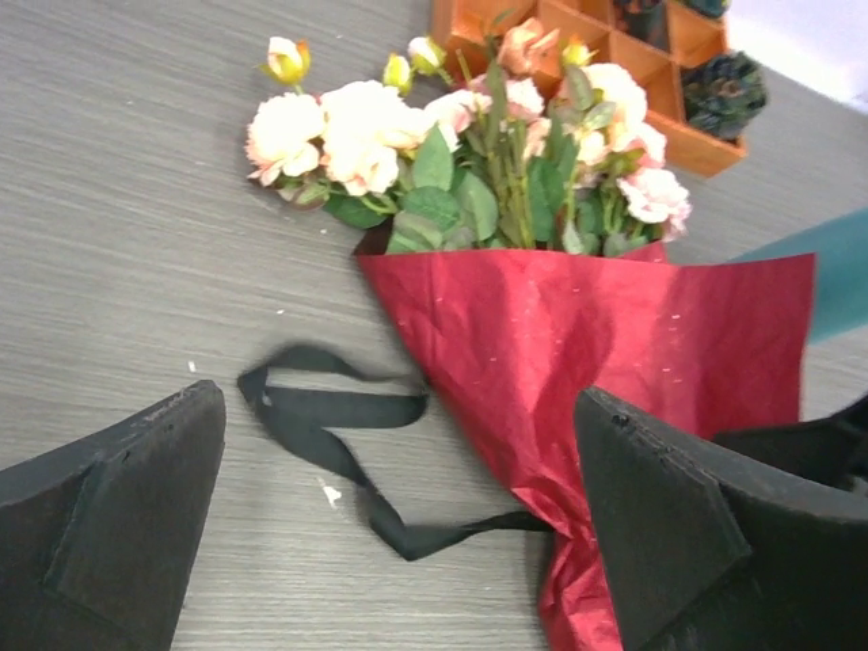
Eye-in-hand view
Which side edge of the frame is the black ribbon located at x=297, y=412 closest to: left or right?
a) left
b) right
a
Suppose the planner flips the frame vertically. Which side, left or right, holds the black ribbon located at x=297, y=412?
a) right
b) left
b
